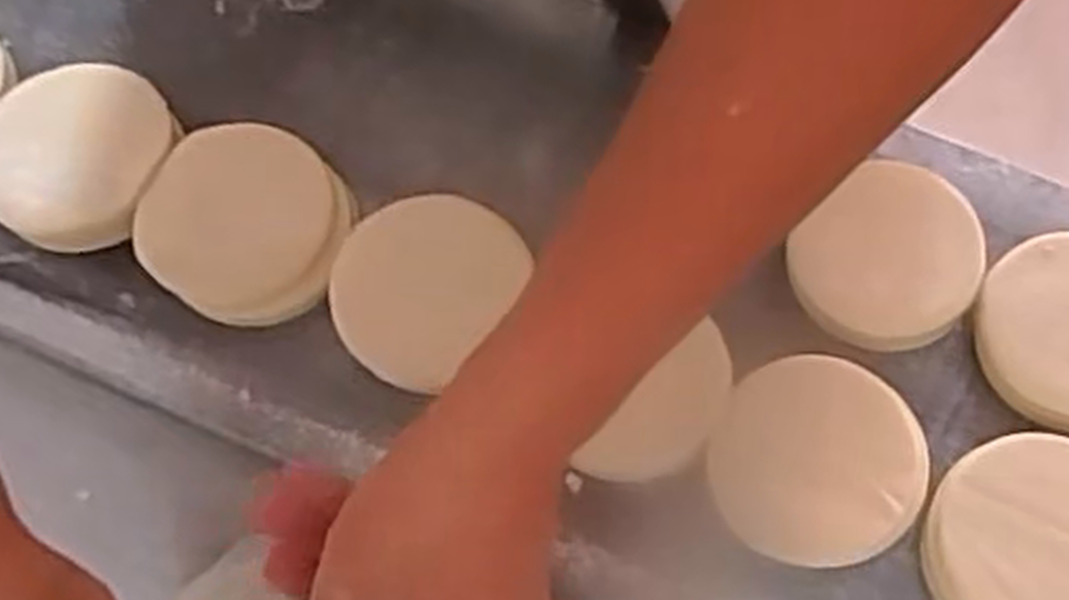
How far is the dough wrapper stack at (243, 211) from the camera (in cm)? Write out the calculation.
Opposite edges: (132, 221), (352, 221)
True span: about 9.7 cm
Span in pixels = 352 - 132 = 220 px
Focal length: about 1180 px
Depth = focal length * true span / span in pixels = 1180 * 9.7 / 220 = 52.0 cm
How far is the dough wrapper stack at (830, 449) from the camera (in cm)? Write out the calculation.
Opposite edges: (705, 461), (929, 461)
True span: about 9.2 cm
Span in pixels = 929 - 705 = 224 px
Depth = focal length * true span / span in pixels = 1180 * 9.2 / 224 = 48.5 cm
